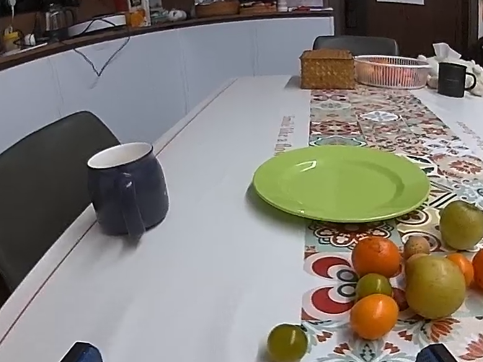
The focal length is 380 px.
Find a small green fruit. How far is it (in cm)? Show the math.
Pixel: (286, 344)
Edges: (266, 345), (309, 345)
Apparent span = 309 − 266 = 43 px
Actual span ≈ 2.9 cm
Depth = focal length × actual span ÷ apparent span = 380 × 2.9 ÷ 43 = 25.6 cm
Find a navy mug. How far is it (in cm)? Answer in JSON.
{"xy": [126, 188], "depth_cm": 36.6}
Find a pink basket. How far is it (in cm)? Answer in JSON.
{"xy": [392, 70], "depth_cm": 99.8}
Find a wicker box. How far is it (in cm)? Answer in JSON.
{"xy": [326, 68], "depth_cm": 99.6}
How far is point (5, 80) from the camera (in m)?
0.806
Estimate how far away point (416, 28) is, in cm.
212.3
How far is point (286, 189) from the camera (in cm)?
47.0
